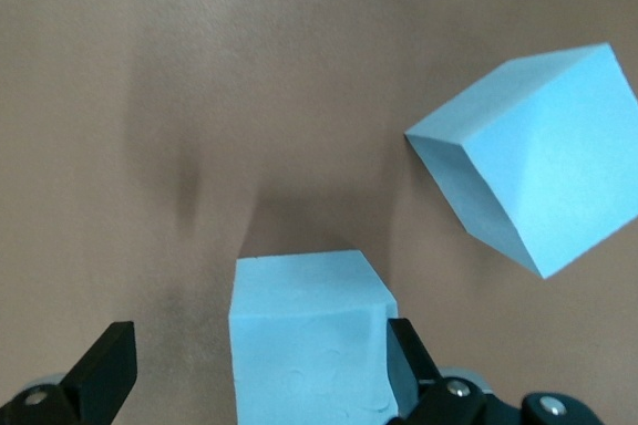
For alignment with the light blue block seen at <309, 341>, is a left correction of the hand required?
no

